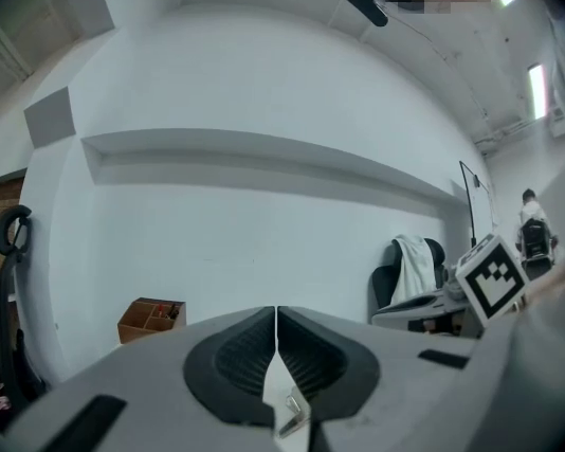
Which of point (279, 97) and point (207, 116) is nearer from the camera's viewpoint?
point (207, 116)

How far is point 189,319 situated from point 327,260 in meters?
0.618

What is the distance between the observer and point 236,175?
2.042 feet

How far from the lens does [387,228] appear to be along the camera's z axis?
0.828 m

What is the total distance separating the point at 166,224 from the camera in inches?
20.60

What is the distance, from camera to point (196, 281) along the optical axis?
532mm

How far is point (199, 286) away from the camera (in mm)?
532

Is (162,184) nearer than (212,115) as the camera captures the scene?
No

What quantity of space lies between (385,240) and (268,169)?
0.731m

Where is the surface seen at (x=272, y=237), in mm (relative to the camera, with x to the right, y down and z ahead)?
(-40, 47, 635)

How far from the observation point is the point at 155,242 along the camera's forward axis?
50.1 cm

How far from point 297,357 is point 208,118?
2.100ft

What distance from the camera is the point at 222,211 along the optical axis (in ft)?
1.942

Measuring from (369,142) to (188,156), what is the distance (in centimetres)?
79.7

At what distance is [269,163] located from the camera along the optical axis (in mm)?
667

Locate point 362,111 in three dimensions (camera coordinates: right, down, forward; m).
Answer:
(0.409, -0.573, 0.660)

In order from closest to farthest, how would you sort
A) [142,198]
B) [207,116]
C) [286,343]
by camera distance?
[286,343], [207,116], [142,198]
